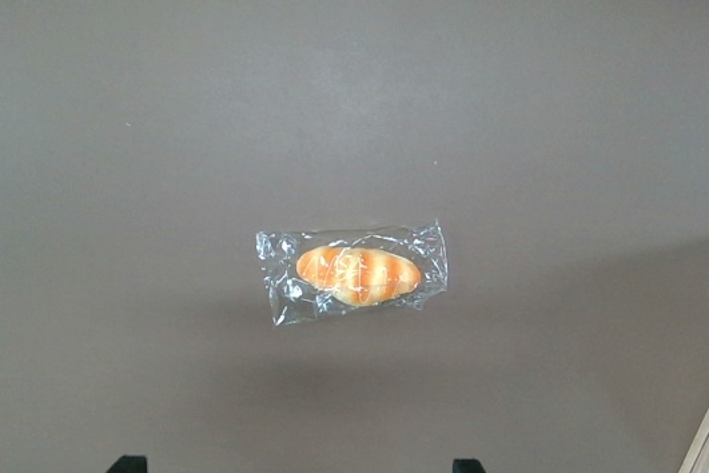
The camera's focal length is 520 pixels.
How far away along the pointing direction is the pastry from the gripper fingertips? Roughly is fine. 17 inches
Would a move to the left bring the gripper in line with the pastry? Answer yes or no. No
